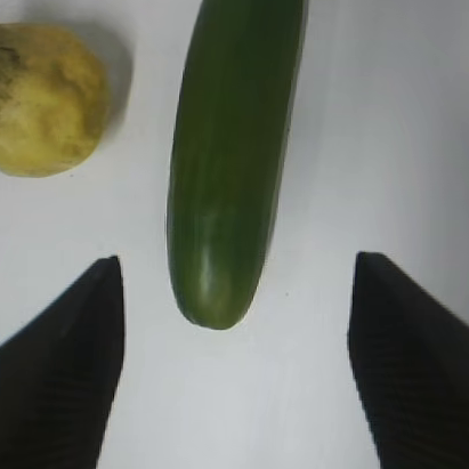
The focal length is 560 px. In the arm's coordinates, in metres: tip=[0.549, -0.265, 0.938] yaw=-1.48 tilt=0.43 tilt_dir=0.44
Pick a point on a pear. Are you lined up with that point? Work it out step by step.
Pear: pixel (18, 91)
Spot straight below the gripper: (273, 226)
Error right in the picture: about -0.093 m
Error up in the picture: about 0.055 m
Picture right, in the arm's axes = (cos(yaw), sin(yaw)) = (cos(-1.48), sin(-1.48)) = (0.091, -0.996)
Picture up, in the arm's axes = (-sin(yaw), cos(yaw)) = (0.996, 0.091)
Move = error right * picture right + error up * picture up = -0.093 * (0.091, -0.996) + 0.055 * (0.996, 0.091) = (0.046, 0.098) m
Target = tip + move = (0.549, -0.265) + (0.046, 0.098) = (0.595, -0.167) m
Distance to move = sqrt(0.046^2 + 0.098^2) = 0.108 m
Lined up (within 0.02 m)? 0.108 >= 0.02, so no
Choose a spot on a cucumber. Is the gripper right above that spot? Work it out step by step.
Cucumber: pixel (234, 110)
Spot straight below the gripper: (273, 226)
Error right in the picture: about -0.014 m
Error up in the picture: about 0.048 m
Picture right, in the arm's axes = (cos(yaw), sin(yaw)) = (cos(-1.48), sin(-1.48)) = (0.091, -0.996)
Picture up, in the arm's axes = (-sin(yaw), cos(yaw)) = (0.996, 0.091)
Move = error right * picture right + error up * picture up = -0.014 * (0.091, -0.996) + 0.048 * (0.996, 0.091) = (0.047, 0.018) m
Target = tip + move = (0.549, -0.265) + (0.047, 0.018) = (0.596, -0.247) m
Distance to move = sqrt(0.047^2 + 0.018^2) = 0.050 m
Lined up (within 0.02 m)? 0.050 >= 0.02, so no
